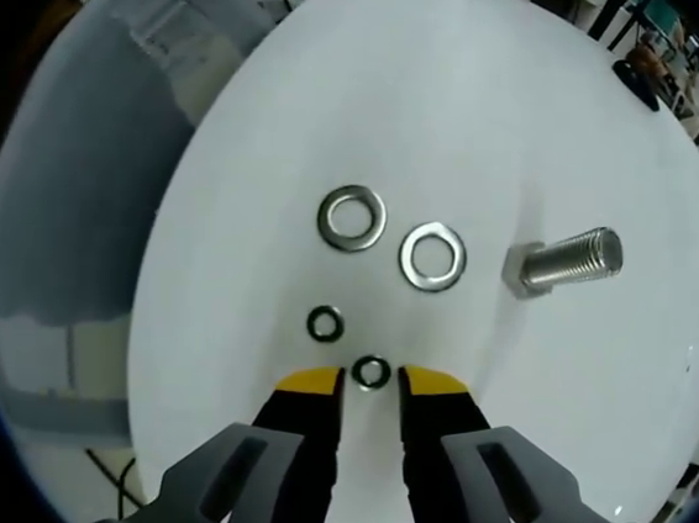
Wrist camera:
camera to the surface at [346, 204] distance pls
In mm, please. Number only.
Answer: 135
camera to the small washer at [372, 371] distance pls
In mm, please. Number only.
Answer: 122
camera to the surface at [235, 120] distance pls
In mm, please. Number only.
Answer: 153
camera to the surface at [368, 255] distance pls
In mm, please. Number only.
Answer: 131
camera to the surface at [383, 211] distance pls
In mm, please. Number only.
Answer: 132
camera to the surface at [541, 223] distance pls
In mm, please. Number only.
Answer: 124
